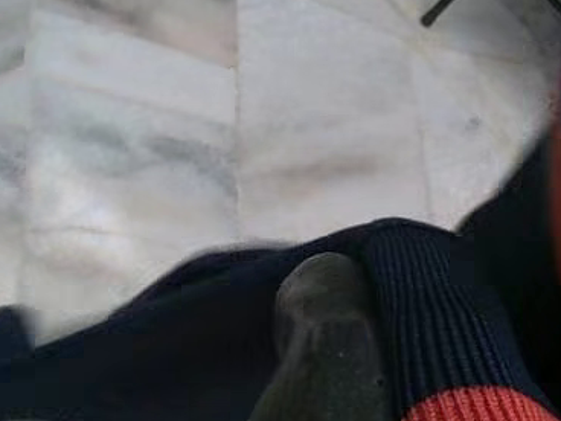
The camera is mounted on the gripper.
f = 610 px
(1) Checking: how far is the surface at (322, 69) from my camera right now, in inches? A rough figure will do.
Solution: About 41 in
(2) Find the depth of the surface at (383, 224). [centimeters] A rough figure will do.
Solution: About 9 cm
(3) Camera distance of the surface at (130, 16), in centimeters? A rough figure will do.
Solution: About 97 cm
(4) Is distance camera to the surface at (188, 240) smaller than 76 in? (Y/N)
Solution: Y
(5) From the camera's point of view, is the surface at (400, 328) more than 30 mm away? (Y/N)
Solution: Y
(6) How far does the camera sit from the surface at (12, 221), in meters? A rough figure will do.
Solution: About 0.77 m
